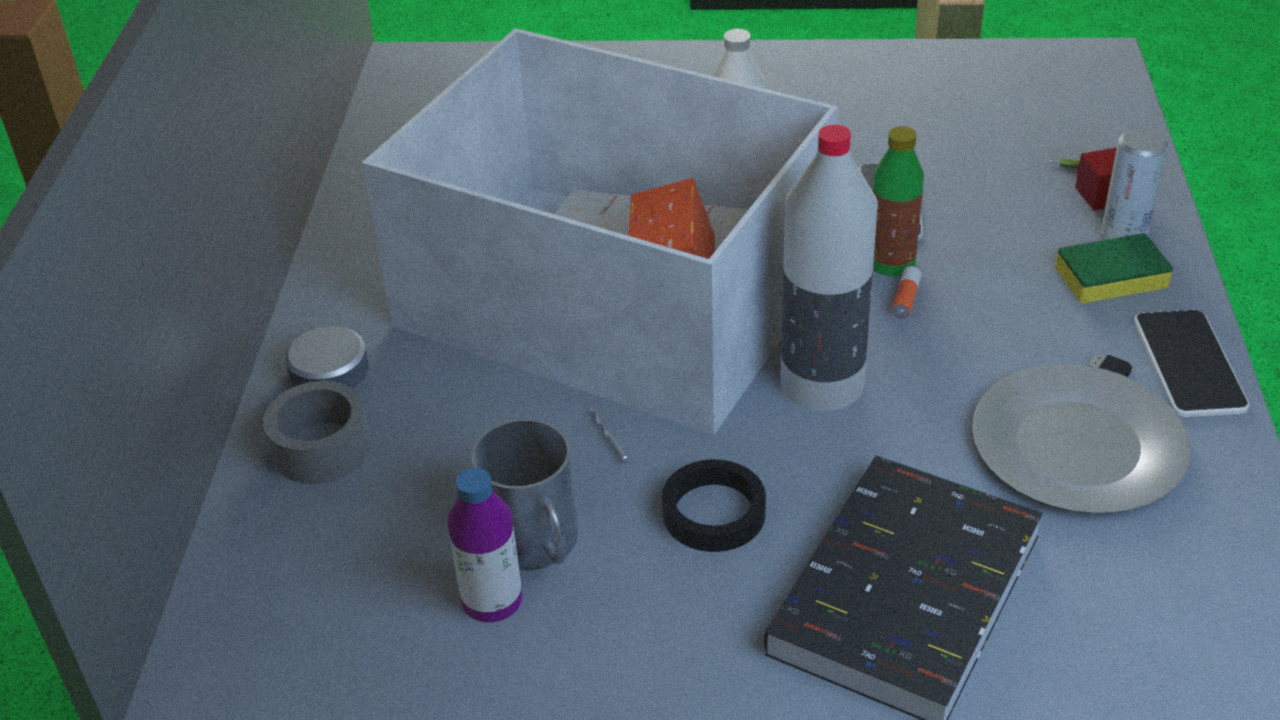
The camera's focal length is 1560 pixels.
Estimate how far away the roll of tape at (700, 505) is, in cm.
148.4
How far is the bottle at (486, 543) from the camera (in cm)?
133.7
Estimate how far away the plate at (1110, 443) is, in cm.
148.9
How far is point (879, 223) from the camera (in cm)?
174.0
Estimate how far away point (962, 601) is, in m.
1.38
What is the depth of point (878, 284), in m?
1.77
